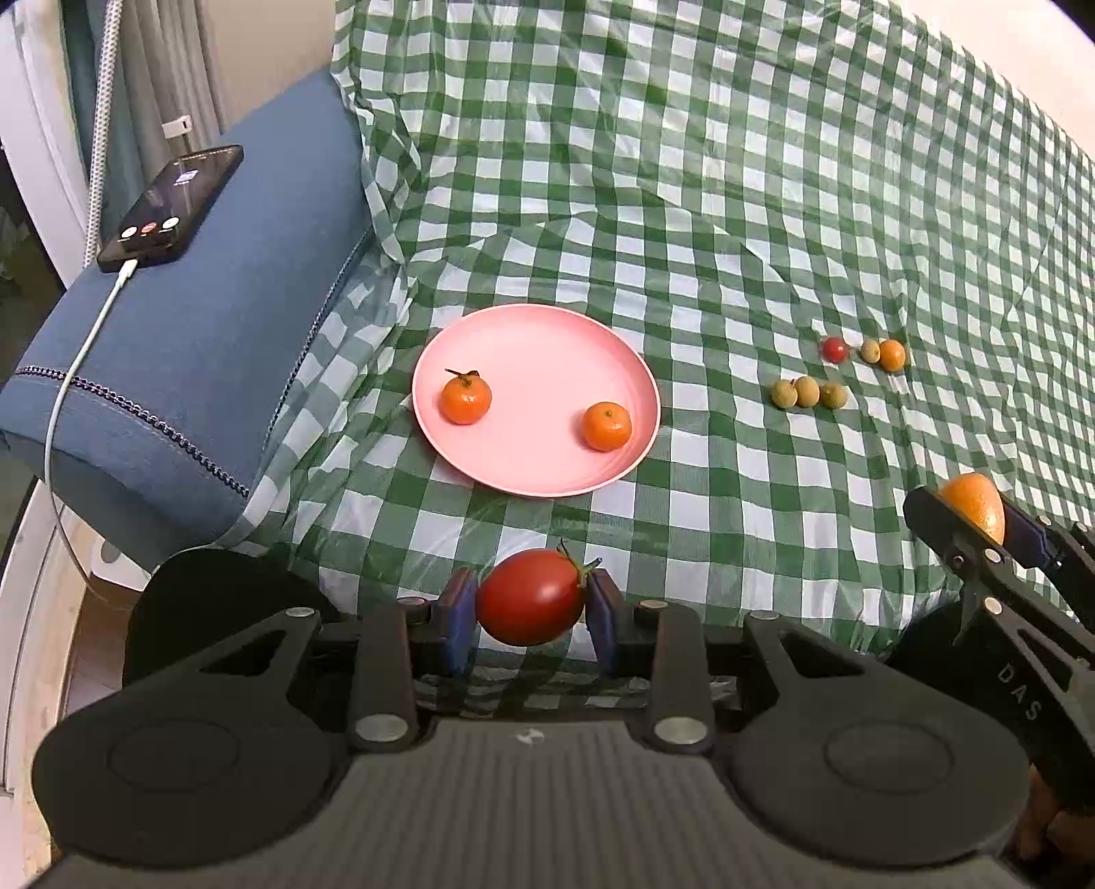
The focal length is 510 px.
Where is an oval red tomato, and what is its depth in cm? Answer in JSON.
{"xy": [530, 600], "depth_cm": 12.9}
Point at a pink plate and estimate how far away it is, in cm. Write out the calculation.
Pixel: (549, 362)
Opposite edges: (418, 361), (653, 439)
Apparent size = sqrt((653 - 418)**2 + (439 - 361)**2) = 248 px
Real size ~ 19.7 cm
Distance from the camera = focal length * real size / apparent size = 510 * 19.7 / 248 = 40.5 cm
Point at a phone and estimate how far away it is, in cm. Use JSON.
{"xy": [157, 230], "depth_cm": 25.4}
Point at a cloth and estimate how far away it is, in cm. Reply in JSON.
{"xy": [736, 183], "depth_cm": 58.0}
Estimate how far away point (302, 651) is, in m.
0.077
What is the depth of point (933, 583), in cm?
34.4
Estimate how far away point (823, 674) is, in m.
0.074
